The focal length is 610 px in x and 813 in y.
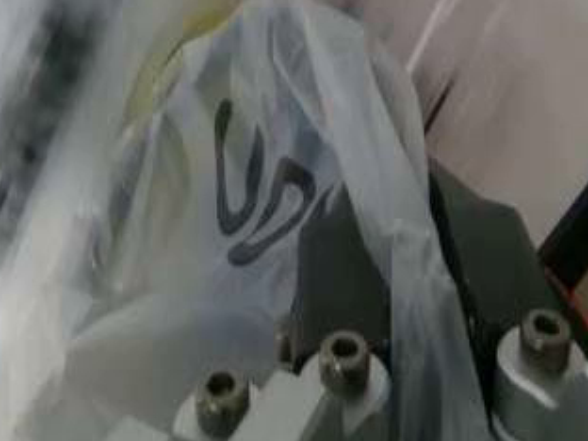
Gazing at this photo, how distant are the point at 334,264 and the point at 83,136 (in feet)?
0.96

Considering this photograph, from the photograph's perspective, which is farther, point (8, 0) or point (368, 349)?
point (8, 0)

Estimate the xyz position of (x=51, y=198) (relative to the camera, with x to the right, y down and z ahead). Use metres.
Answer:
(-0.145, -0.010, 0.375)

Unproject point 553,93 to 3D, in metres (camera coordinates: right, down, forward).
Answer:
(0.193, -0.071, 0.440)

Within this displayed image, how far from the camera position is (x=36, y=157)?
1.201ft

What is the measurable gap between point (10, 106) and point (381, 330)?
31.9 centimetres

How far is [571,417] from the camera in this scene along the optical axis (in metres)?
0.08

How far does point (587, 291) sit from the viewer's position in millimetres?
524

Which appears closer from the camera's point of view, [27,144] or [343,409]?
[343,409]

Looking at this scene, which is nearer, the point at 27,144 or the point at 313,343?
the point at 313,343

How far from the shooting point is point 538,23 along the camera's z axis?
408mm

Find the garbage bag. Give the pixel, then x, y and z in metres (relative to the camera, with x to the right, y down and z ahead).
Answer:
[391,208], at (0.018, -0.002, 0.114)

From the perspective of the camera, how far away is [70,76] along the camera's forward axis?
0.36m

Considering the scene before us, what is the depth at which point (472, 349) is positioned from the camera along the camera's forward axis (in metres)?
0.10

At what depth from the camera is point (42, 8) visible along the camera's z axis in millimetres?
350

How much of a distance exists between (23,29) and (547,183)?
385 millimetres

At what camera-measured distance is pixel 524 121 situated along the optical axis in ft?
1.47

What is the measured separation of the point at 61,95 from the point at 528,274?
0.32m
